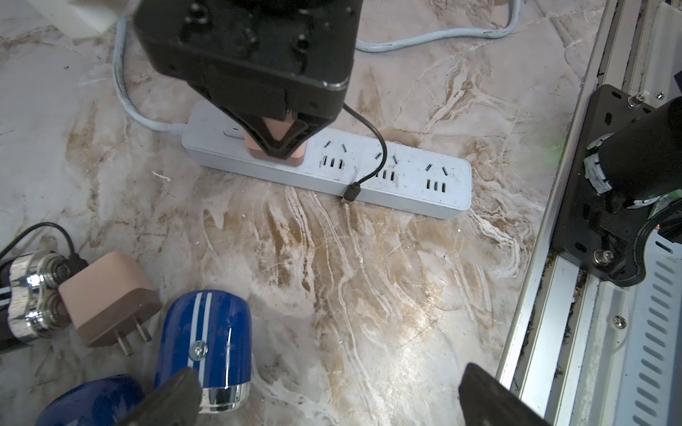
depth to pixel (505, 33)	12.8 in
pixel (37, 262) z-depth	6.1 in
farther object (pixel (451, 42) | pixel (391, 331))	Pixel (451, 42)
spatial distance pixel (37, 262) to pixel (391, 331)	9.6 in
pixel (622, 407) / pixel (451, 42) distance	13.8 in
